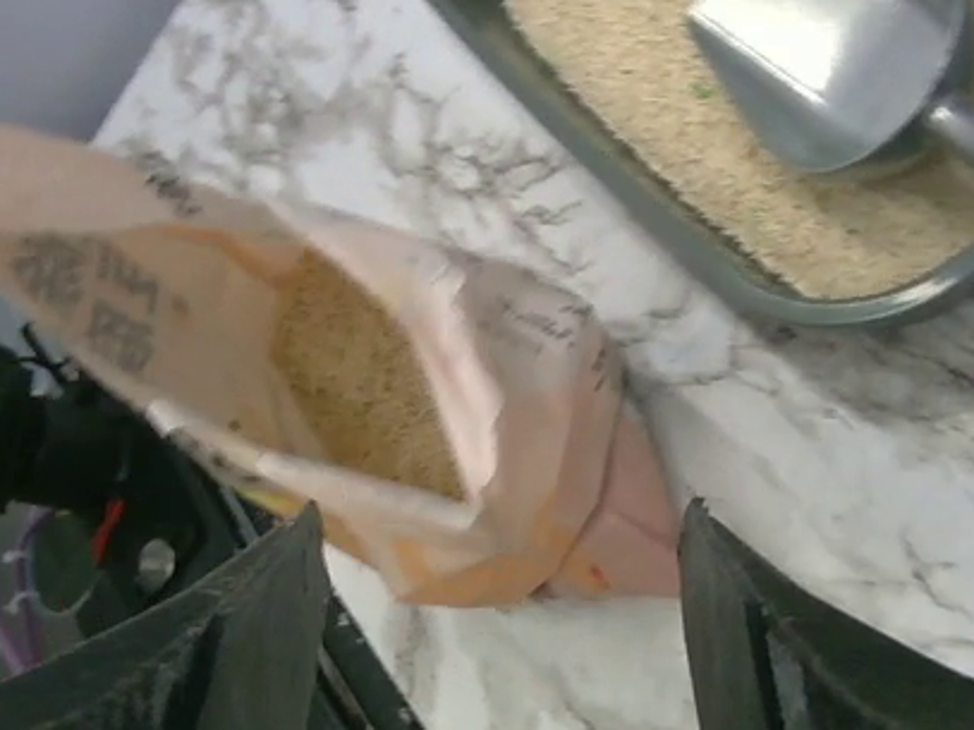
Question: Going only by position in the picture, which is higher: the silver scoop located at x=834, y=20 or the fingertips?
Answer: The silver scoop located at x=834, y=20

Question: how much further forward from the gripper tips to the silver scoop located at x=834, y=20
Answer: 241 millimeters

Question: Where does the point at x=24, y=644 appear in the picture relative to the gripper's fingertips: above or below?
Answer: Below

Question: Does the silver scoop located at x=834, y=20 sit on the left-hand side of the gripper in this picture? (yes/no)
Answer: No

